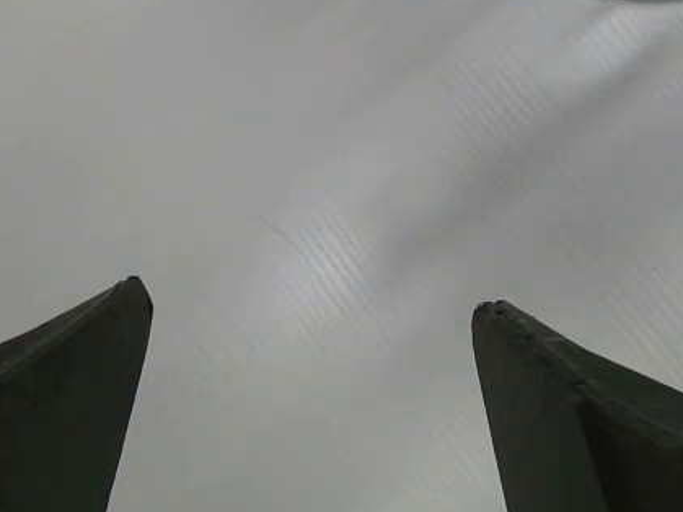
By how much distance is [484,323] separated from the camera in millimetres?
141

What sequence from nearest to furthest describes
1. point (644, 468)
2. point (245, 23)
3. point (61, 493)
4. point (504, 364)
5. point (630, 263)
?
point (644, 468)
point (61, 493)
point (504, 364)
point (630, 263)
point (245, 23)

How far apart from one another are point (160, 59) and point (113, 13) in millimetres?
40

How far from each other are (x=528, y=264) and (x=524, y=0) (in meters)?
0.13

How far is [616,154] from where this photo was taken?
1.030 feet

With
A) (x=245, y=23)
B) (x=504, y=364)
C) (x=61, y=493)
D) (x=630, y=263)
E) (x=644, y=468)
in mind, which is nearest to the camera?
(x=644, y=468)

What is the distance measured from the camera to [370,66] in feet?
1.09

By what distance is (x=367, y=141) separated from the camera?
1.103 feet

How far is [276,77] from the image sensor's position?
34.2 cm

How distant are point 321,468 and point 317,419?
0.092ft

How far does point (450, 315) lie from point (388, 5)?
16.4cm

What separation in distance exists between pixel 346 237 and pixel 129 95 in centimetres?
14.9

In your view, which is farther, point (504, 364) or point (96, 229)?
point (96, 229)

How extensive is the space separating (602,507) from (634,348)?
0.857ft

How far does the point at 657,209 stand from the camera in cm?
31.3

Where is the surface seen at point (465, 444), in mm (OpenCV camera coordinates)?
(66, 99, 342)

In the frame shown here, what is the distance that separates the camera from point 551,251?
1.064 feet

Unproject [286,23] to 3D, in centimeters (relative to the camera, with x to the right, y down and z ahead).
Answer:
(-3.0, -12.5, 33.8)

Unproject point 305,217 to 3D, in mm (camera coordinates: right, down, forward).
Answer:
(-20, -21, 347)

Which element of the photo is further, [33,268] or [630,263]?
[33,268]

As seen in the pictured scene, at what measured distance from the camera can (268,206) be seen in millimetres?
350

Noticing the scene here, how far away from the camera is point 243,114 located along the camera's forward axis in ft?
1.14
